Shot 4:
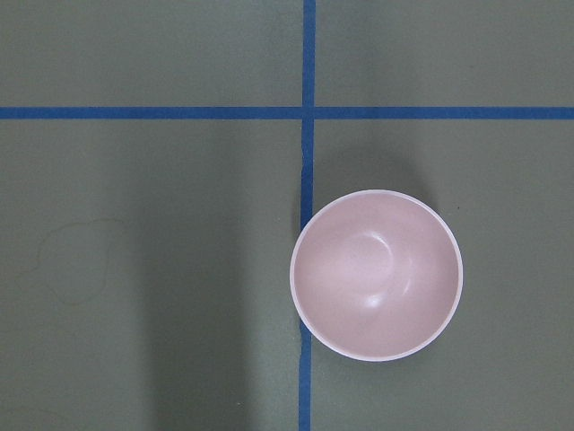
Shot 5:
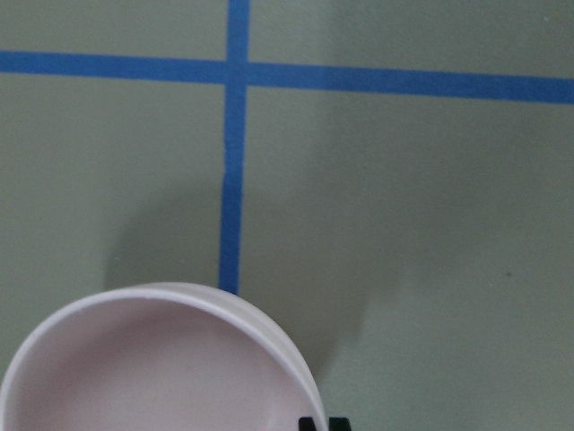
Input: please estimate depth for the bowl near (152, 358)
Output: About 7.7 inches.
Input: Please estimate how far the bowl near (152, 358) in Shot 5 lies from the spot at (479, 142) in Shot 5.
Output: Just about 7.1 inches.
